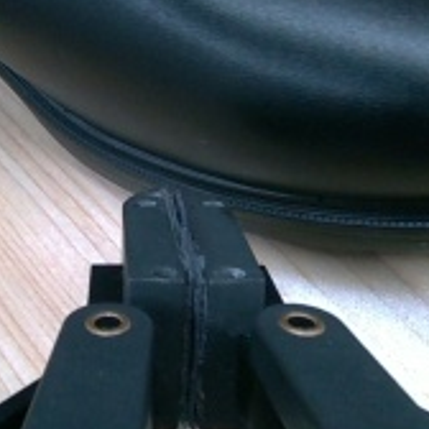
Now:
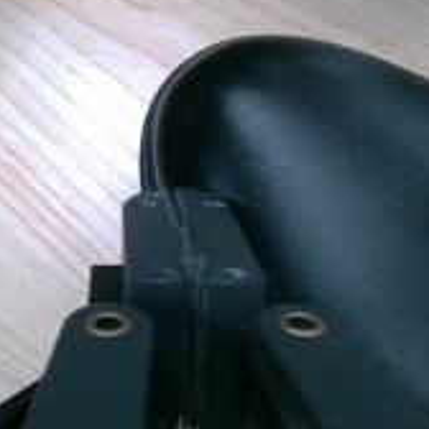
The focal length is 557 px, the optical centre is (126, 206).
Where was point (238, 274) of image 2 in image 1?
on the gripper
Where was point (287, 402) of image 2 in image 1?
on the gripper
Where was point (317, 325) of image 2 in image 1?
on the gripper
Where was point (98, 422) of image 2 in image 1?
on the gripper
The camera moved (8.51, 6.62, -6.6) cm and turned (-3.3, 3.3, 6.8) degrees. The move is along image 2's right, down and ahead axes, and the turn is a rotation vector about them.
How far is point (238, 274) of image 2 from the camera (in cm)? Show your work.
Same point in image 1: it moves with the camera, so can't triangulate
Depth by eye ≈ 7.8 cm
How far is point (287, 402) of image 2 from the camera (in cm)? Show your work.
Same point in image 1: it moves with the camera, so can't triangulate
Depth by eye ≈ 6.2 cm
